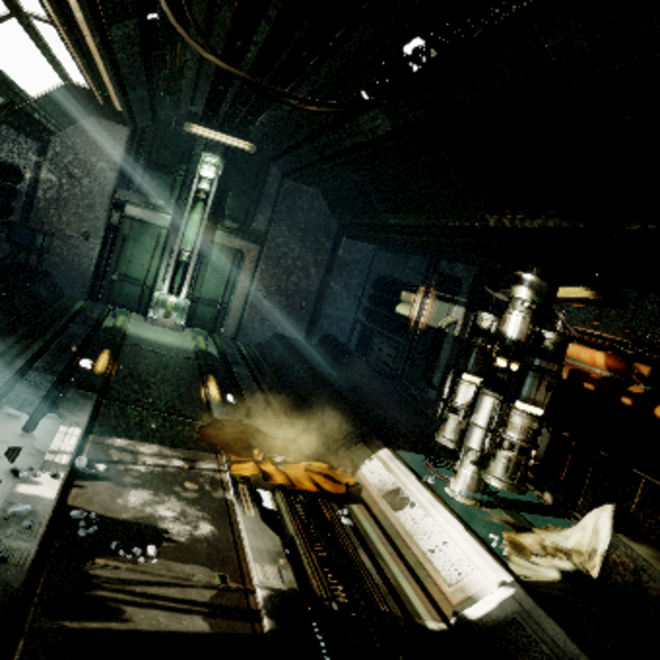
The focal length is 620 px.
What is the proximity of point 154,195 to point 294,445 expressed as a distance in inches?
329

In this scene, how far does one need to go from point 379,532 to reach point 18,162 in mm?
10093

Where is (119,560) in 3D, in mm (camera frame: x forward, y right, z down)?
(4247, -1463, 1577)

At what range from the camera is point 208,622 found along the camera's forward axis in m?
3.92

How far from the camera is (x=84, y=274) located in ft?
45.2

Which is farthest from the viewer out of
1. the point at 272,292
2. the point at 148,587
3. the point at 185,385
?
the point at 272,292

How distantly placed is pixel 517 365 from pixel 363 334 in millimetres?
8699

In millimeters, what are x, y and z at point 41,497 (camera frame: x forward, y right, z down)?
(4611, -2197, 1268)

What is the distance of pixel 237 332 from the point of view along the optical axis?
49.0ft

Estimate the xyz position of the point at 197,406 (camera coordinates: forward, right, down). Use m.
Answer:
(8.44, -1.85, 1.04)

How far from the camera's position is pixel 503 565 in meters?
5.21

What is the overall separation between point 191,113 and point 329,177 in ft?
13.0

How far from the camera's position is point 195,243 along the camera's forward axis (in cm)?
1399

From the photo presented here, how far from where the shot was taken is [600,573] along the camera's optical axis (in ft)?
17.5

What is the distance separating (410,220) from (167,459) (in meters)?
5.99

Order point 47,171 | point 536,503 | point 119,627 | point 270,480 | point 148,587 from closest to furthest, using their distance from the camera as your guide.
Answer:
1. point 119,627
2. point 148,587
3. point 270,480
4. point 536,503
5. point 47,171

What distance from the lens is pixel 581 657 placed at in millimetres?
4197

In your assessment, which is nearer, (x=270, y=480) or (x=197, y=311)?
(x=270, y=480)

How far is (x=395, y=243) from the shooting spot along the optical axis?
1219cm

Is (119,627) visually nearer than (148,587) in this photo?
Yes

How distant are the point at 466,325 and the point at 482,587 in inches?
235

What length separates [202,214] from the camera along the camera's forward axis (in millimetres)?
13917

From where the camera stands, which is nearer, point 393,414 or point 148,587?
point 148,587
